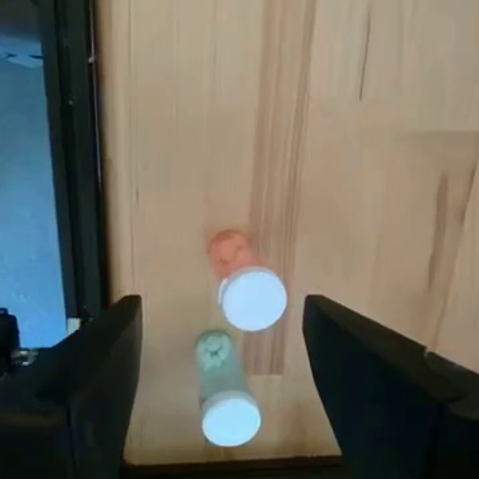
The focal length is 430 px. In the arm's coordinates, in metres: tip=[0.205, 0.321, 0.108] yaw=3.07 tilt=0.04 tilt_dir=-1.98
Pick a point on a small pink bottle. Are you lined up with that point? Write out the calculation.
Small pink bottle: at (253, 293)
Where the gripper would land: (208, 201)
Gap right in the picture ≈ 0.015 m
Gap up in the picture ≈ -0.023 m
Picture right, in the arm's axes = (cos(yaw), sin(yaw)) = (cos(3.07), sin(3.07)) = (-0.997, 0.072)
Picture up, in the arm's axes = (-sin(yaw), cos(yaw)) = (-0.072, -0.997)
Move = gap right × picture right + gap up × picture up = 0.015 × (-0.997, 0.072) + (-0.023) × (-0.072, -0.997) = (-0.013, 0.024) m
Target = tip + move = (0.205, 0.321) + (-0.013, 0.024) = (0.192, 0.345) m
Length of the move = √((-0.013)² + 0.024²) = 0.027 m
Lined up (within 0.02 m)? 0.027 ≥ 0.02, so no
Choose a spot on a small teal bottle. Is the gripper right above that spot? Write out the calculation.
Small teal bottle: at (226, 401)
Where the gripper would land: (208, 201)
Gap right in the picture ≈ 0.005 m
Gap up in the picture ≈ -0.075 m
Picture right, in the arm's axes = (cos(yaw), sin(yaw)) = (cos(3.07), sin(3.07)) = (-0.997, 0.072)
Picture up, in the arm's axes = (-sin(yaw), cos(yaw)) = (-0.072, -0.997)
Move = gap right × picture right + gap up × picture up = 0.005 × (-0.997, 0.072) + (-0.075) × (-0.072, -0.997) = (0.000, 0.075) m
Target = tip + move = (0.205, 0.321) + (0.000, 0.075) = (0.205, 0.396) m
Length of the move = √(0.000² + 0.075²) = 0.075 m
Lined up (within 0.02 m)? 0.075 ≥ 0.02, so no
